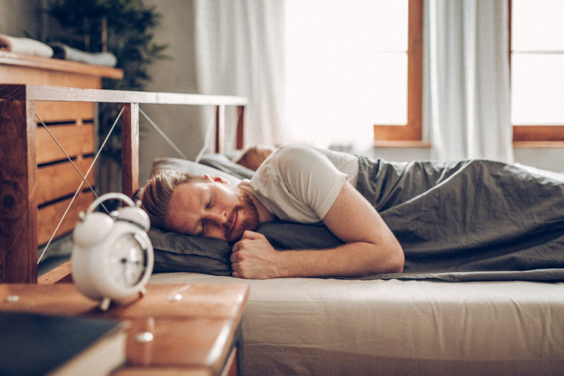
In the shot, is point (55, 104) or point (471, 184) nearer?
point (471, 184)

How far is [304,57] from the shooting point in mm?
2785

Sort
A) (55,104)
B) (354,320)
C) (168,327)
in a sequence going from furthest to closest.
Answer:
(55,104) → (354,320) → (168,327)

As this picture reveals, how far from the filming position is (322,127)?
9.16 feet

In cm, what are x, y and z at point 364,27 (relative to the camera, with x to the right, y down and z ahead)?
(47, -91, 275)

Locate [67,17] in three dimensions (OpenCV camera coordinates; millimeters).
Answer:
(-1165, -924, 2633)

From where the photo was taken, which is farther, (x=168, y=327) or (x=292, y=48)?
(x=292, y=48)

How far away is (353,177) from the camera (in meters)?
1.42

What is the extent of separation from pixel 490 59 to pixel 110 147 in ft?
7.24

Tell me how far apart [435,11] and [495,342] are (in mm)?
2222

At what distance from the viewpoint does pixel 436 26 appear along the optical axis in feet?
8.99

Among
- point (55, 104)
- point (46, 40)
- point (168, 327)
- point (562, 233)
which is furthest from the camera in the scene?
point (46, 40)

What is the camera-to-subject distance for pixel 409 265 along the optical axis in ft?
4.15

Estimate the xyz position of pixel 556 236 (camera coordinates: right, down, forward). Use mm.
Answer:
(711, 126, 1260)

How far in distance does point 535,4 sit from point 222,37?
1.88 m

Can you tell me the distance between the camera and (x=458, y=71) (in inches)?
109

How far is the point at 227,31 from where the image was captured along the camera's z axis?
110 inches

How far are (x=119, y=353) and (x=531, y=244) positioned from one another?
1135mm

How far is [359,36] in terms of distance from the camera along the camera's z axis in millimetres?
2748

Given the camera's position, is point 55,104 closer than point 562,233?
No

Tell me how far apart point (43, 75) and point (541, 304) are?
79.2 inches

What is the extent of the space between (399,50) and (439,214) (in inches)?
73.8

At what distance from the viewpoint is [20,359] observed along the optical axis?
43 cm
